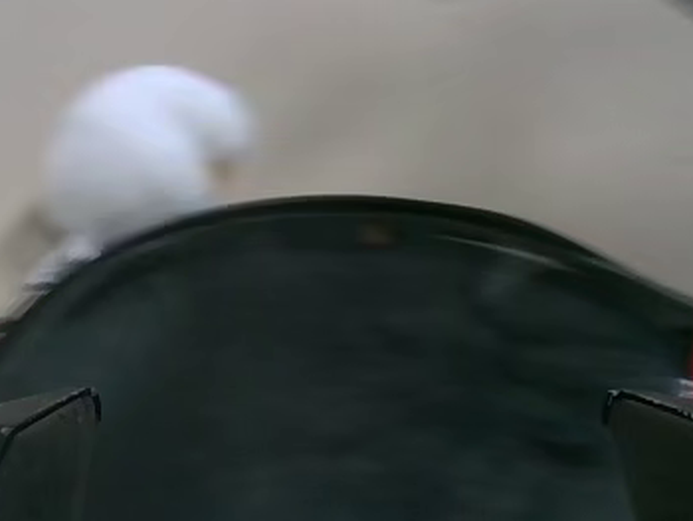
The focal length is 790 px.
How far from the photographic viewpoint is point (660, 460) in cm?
9.2

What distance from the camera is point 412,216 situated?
0.772 feet

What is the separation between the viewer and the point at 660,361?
198mm

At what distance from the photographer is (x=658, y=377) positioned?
0.619ft

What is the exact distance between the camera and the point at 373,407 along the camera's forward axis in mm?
187

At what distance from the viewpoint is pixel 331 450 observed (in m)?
0.18

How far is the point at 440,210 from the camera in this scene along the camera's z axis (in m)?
0.24

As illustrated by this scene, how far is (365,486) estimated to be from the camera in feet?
0.55
